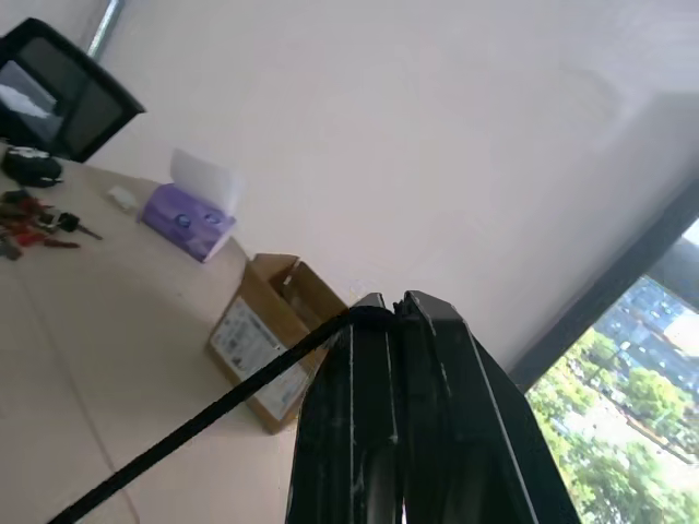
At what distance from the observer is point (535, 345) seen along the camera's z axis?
0.901 meters

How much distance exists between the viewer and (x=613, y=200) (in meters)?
0.818

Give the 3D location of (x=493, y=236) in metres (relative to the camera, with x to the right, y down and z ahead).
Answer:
(0.286, -0.051, 0.827)

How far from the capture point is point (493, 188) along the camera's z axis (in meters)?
0.813

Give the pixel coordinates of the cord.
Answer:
(208, 420)

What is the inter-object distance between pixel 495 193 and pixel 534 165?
8.8 cm

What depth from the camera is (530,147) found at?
0.799m

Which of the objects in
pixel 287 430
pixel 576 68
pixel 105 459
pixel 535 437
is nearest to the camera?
pixel 535 437

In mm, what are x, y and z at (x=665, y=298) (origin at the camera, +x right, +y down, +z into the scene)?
(766, 85, 1016)

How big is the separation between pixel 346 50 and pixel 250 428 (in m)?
0.715

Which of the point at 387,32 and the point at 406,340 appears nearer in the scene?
the point at 406,340

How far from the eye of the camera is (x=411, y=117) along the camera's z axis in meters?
0.819

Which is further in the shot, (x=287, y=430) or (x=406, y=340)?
(x=287, y=430)

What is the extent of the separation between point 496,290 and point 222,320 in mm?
583

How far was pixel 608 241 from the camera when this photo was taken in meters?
0.838

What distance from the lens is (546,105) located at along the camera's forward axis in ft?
2.597

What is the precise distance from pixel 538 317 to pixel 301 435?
906 millimetres

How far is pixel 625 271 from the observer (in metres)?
0.858
